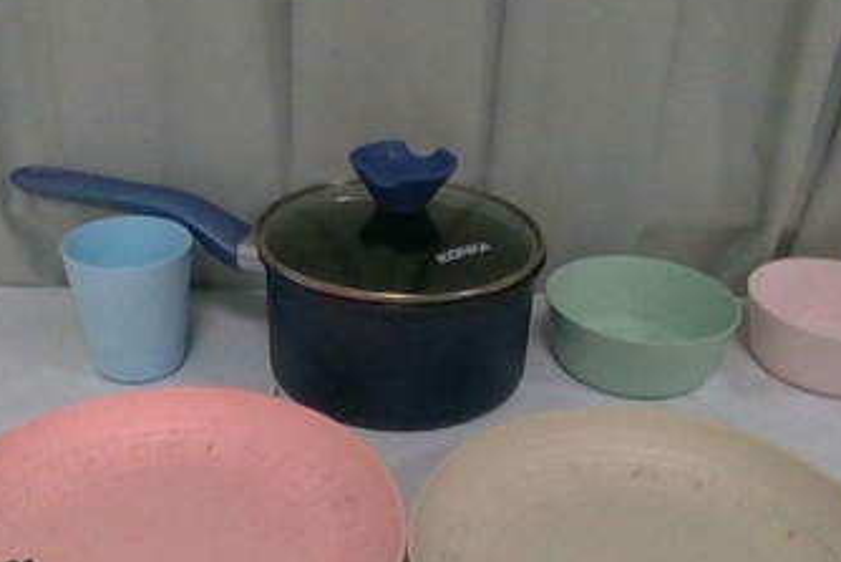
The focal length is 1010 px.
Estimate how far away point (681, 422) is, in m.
0.537
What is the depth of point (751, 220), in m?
0.688
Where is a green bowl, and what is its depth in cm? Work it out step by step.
Pixel: (650, 351)
Opposite edges: (550, 326), (736, 326)
Apparent size = 736 - 550 = 186 px
Physical size ≈ 11.2 cm
Distance from the camera = focal length × physical size / apparent size = 1010 × 11.2 / 186 = 60.8 cm
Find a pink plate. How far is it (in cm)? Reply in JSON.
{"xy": [212, 535], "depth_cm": 49.1}
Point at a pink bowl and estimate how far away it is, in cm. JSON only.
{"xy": [812, 301], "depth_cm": 67.9}
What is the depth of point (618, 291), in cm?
68.0
